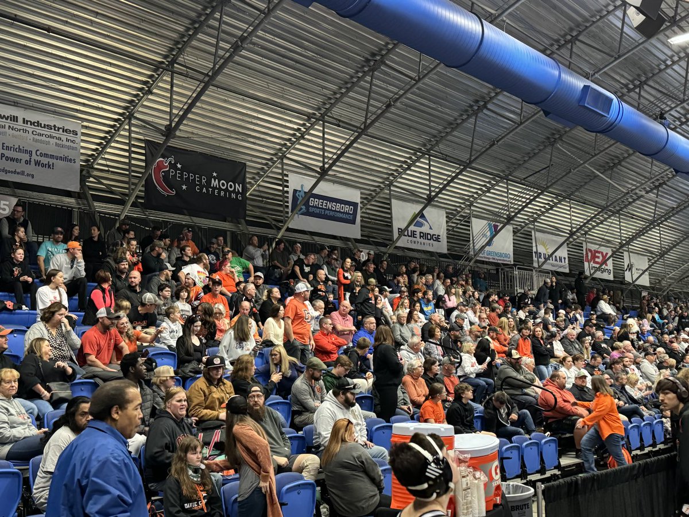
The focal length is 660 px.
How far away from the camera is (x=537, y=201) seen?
23.2 m

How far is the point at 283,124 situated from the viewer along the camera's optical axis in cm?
1586

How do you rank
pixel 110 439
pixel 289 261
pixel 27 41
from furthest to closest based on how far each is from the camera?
pixel 289 261
pixel 27 41
pixel 110 439

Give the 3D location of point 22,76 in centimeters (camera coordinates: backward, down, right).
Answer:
(-1229, -340, -602)

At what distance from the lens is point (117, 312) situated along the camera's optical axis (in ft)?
26.2

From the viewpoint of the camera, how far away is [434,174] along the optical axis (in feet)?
64.9

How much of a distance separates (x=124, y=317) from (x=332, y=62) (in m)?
8.86

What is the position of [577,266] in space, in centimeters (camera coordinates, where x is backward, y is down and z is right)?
(-2739, 32, 971)

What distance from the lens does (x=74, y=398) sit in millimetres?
4797

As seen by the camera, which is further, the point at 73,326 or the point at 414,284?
the point at 414,284

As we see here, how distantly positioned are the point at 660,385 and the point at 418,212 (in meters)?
13.9

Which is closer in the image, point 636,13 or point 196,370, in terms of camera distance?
point 196,370

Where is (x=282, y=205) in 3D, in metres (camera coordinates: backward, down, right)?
(-18.00, -1.45, -1.70)

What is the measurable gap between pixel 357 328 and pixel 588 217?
15.4m

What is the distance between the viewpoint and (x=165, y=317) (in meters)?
9.09

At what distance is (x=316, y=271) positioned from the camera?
1480cm

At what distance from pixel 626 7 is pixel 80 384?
541 inches

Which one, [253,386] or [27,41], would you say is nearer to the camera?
[253,386]

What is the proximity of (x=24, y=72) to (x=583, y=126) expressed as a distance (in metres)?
11.4

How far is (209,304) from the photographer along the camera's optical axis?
29.3 ft

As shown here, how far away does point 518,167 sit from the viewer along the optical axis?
2048 centimetres

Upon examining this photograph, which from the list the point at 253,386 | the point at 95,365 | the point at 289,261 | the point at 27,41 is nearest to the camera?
the point at 253,386

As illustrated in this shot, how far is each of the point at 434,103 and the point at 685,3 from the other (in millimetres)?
5988
